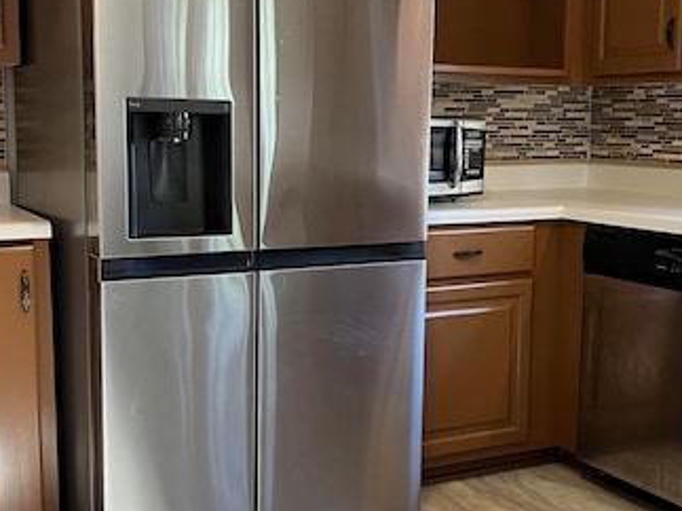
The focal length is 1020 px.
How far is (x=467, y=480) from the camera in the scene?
126 inches

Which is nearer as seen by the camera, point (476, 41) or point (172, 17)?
point (172, 17)

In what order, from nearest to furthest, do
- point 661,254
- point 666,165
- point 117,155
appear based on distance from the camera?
point 117,155, point 661,254, point 666,165

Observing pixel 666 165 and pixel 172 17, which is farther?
pixel 666 165

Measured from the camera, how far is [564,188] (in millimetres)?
3834

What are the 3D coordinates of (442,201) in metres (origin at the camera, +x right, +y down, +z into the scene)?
(0.32, -0.17, 3.18)

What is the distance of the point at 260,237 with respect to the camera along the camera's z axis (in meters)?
2.43

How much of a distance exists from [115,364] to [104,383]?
5 cm

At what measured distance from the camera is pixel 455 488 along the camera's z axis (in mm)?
3131

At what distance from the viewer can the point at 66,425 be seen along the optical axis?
260 cm

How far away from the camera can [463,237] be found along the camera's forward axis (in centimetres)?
300

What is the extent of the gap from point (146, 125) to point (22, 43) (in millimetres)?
605

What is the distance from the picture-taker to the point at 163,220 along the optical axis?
7.78 ft

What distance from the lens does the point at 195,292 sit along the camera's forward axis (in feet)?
7.79

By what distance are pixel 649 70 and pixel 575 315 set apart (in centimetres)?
84

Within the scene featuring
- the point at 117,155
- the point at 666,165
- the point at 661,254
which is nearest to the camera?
the point at 117,155

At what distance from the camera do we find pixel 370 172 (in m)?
2.57

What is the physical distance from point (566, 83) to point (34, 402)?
208 cm

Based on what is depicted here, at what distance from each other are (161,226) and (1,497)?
0.80m

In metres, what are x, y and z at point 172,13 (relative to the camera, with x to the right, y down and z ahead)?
(-0.37, -0.53, 2.26)

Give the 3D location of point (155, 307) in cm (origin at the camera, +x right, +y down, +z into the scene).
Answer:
(-42, 12, 234)

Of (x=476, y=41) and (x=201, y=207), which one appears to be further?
(x=476, y=41)

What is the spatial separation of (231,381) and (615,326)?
120 centimetres
